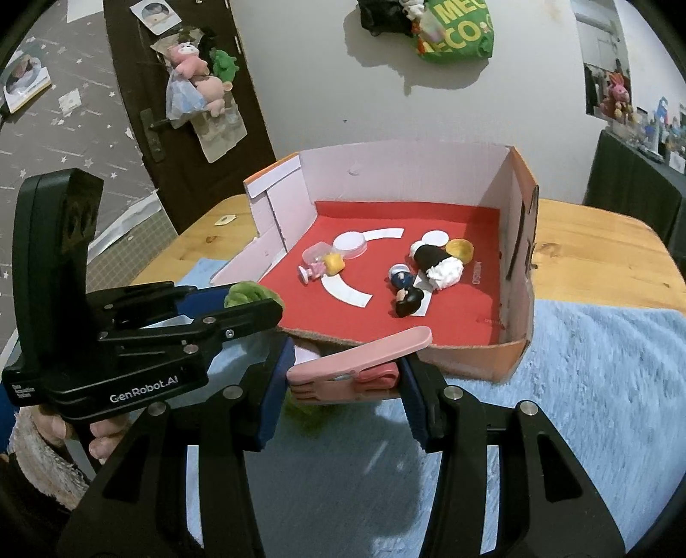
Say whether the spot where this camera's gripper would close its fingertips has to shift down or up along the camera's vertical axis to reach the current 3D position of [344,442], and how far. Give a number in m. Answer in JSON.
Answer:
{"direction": "down", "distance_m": 0.078}

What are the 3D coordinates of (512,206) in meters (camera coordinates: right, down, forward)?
(0.182, -0.071, 0.231)

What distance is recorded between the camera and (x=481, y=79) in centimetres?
79.0

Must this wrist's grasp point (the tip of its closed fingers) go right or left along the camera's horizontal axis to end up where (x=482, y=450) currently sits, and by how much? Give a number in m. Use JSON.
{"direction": "right", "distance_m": 0.035}

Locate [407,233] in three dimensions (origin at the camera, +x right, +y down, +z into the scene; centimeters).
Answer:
(8.2, -5.0, 32.0)

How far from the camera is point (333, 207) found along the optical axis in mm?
376

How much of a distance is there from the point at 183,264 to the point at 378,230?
344 millimetres

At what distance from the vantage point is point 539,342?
0.166 meters

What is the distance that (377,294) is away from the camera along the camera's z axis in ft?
0.824

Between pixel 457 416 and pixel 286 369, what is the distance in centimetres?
6.8

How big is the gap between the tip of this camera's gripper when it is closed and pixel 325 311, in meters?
0.118

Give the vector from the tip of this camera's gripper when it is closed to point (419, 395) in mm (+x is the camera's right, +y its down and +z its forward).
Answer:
(24, 3, -53)

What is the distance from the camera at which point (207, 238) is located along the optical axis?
47.4 centimetres

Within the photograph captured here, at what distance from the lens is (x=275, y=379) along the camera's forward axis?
0.087 metres

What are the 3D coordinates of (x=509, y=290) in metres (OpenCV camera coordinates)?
(0.160, 0.015, 0.215)

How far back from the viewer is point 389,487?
4.85 inches

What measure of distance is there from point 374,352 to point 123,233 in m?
1.114

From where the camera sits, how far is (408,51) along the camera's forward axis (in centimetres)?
84.1

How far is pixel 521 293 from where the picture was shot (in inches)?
6.54

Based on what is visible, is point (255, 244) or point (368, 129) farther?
point (368, 129)

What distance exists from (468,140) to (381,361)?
4.180 ft

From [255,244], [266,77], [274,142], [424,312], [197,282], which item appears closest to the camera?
[424,312]

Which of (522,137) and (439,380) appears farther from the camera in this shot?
(522,137)

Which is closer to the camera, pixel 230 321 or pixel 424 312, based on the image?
pixel 230 321

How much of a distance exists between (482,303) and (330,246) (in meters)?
0.177

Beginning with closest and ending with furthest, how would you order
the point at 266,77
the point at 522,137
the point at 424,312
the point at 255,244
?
the point at 424,312, the point at 255,244, the point at 522,137, the point at 266,77

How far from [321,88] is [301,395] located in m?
1.463
